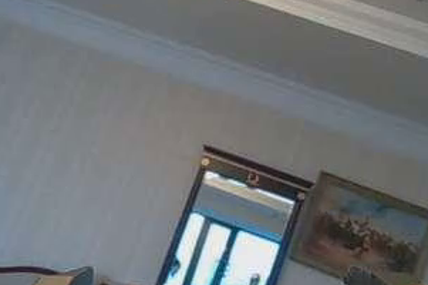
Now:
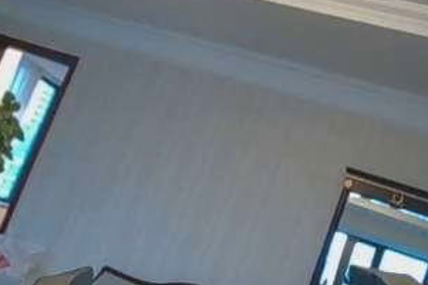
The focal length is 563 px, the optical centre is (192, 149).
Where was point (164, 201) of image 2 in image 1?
[8, 178]
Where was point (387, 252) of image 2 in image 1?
[240, 234]
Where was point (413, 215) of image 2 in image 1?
[266, 195]
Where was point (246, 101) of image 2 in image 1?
[103, 73]
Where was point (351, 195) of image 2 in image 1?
[208, 174]
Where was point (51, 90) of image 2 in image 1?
out of view
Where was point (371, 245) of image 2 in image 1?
[225, 226]
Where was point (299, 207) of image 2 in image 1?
[154, 185]
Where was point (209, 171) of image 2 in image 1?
[60, 146]
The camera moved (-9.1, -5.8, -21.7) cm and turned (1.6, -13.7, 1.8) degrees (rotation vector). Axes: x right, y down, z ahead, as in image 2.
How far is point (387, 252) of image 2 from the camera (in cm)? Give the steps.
Match in image 1: (240, 234)
Lens distortion: small
Corrected for the turn = (240, 234) rotated by (-1.6, 13.7, -1.8) degrees = (385, 251)
Parallax in x = 385 - 387 = -2 px, too small to triangulate
Depth ≈ 369.1 cm
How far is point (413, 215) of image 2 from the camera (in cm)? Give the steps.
Match in image 1: (266, 195)
Lens distortion: small
Corrected for the turn = (266, 195) rotated by (-1.6, 13.7, -1.8) degrees = (412, 210)
Parallax in y = 210 - 215 = -5 px, too small to triangulate
Depth ≈ 369.7 cm
